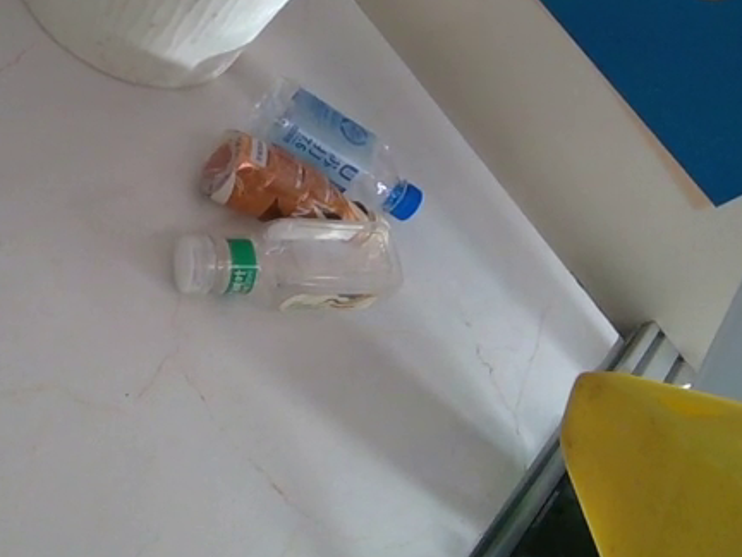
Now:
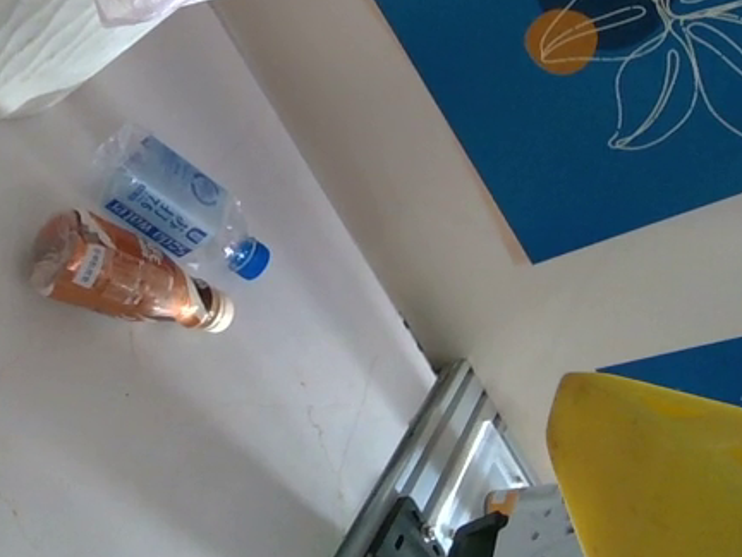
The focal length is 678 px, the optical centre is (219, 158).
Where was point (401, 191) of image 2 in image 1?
[558, 149]
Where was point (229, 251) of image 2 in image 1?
[381, 188]
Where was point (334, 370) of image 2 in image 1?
[501, 314]
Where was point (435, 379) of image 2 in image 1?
[618, 337]
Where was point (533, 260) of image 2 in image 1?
[715, 202]
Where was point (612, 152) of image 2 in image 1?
out of view
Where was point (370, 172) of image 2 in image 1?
[523, 134]
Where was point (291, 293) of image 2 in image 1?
[450, 241]
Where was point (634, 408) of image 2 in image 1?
on the gripper
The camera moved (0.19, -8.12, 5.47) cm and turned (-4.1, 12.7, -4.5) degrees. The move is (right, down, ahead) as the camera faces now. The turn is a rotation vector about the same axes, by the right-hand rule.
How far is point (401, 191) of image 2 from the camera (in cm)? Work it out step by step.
Match in image 1: (558, 149)
Lens distortion: small
Without the rotation = (558, 149) rotated by (4.1, -12.7, 4.5) degrees = (388, 122)
Parallax in y = 122 - 191 = -69 px
Pixels from centre = 122 - 158 = -36 px
Depth = (focal length · move down - pixels from centre · move ahead) / parallax = (678 · (-8.12) - (-36) · 5.47) / (-69) = (-5505.36 - (-196.92)) / (-69) = -5308.44 / (-69) = 76.9 cm
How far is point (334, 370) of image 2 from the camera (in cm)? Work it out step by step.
Match in image 1: (501, 314)
Lens distortion: small
Without the rotation = (501, 314) rotated by (4.1, -12.7, 4.5) degrees = (325, 270)
Parallax in y = 270 - 370 = -100 px
Pixels from centre = 270 - 158 = 112 px
Depth = (focal length · move down - pixels from centre · move ahead) / parallax = (678 · (-8.12) - 112 · 5.47) / (-100) = (-5505.36 - 612.64) / (-100) = -6118 / (-100) = 61.2 cm
